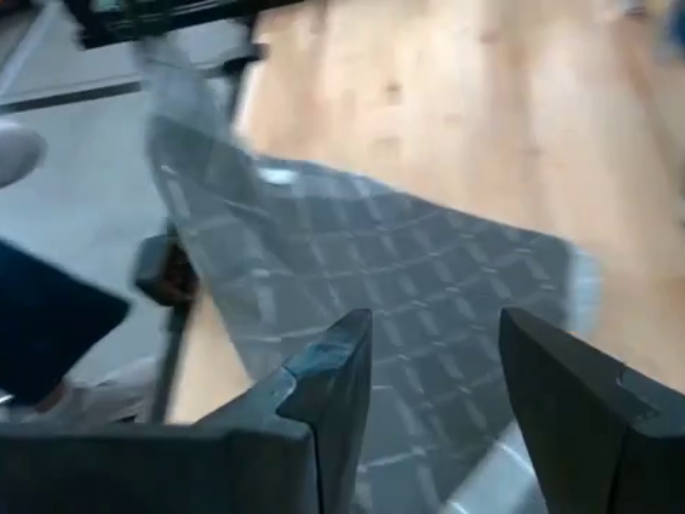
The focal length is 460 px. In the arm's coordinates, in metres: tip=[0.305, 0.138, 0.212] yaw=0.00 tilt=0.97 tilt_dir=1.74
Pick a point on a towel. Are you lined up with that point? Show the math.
Towel: pixel (383, 271)
Where the gripper would land if lowered vertically: (496, 473)
Gap right in the picture ≈ -0.070 m
Gap up in the picture ≈ 0.147 m
Picture right, in the arm's axes = (cos(yaw), sin(yaw)) = (cos(0.00), sin(0.00)) = (1.000, 0.000)
Picture up, in the arm's axes = (-sin(yaw), cos(yaw)) = (0.000, 1.000)
Move = gap right × picture right + gap up × picture up = -0.070 × (1.000, 0.000) + 0.147 × (0.000, 1.000) = (-0.070, 0.147) m
New position = tip + move = (0.305, 0.138) + (-0.070, 0.147) = (0.235, 0.285) m
Distance to move = √((-0.070)² + 0.147²) = 0.163 m
Lined up (within 0.02 m)? 0.163 ≥ 0.02, so no
